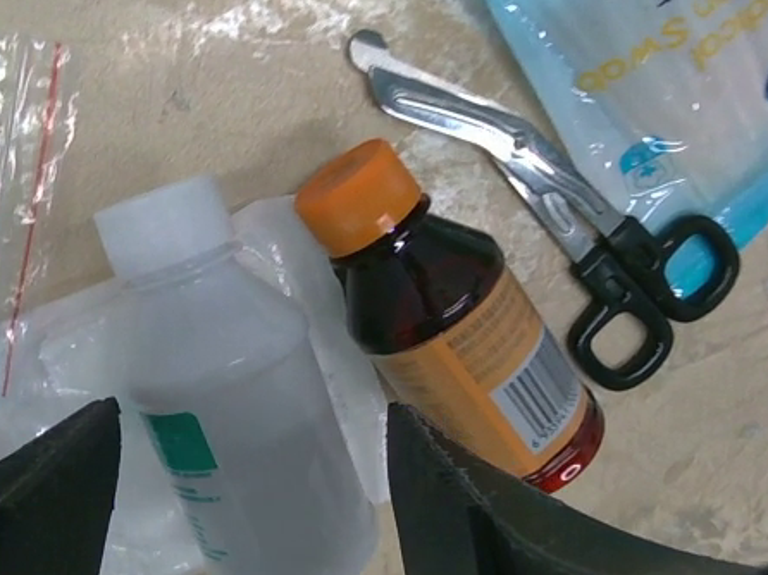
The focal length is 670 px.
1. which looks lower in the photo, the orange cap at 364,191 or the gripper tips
The gripper tips are lower in the photo.
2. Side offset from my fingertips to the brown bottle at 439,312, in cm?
Looks like 4.4 cm to the right.
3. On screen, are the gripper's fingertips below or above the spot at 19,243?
The gripper's fingertips appear below the spot at 19,243 in the photo.
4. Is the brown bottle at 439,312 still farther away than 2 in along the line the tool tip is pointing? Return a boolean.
false
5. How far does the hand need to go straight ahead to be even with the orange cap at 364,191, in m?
Roughly 0.042 m ahead of the tips.
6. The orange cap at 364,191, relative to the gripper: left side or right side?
right
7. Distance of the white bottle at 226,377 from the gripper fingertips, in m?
roughly 0.013 m
